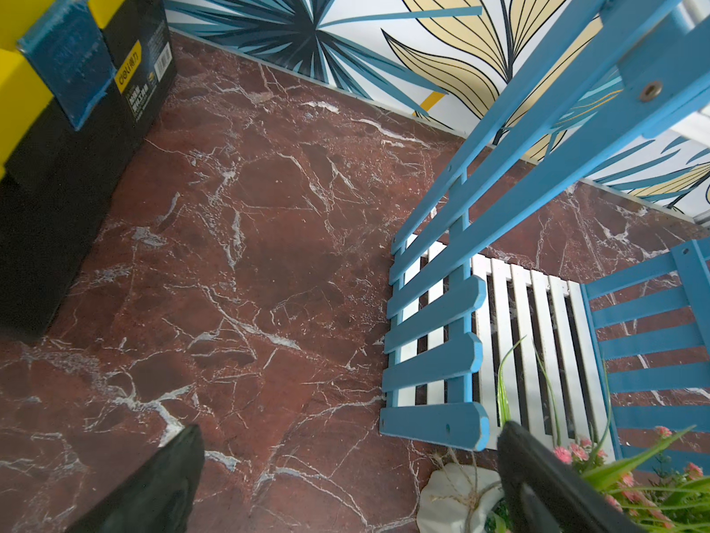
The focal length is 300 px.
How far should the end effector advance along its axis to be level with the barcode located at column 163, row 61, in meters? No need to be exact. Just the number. 0.34
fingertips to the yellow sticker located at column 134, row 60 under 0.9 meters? yep
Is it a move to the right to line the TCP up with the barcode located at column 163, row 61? nope
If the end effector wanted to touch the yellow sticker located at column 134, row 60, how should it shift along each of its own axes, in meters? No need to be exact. left by 0.21; up by 0.12; forward by 0.28
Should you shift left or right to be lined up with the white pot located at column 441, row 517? right
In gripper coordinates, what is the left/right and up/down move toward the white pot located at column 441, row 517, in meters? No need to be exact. right by 0.08; down by 0.20
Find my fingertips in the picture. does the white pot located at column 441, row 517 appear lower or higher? lower
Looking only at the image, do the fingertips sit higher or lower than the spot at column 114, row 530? higher
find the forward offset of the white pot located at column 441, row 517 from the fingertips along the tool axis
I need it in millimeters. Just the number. 68
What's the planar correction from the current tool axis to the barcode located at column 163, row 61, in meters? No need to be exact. left by 0.21; up by 0.13
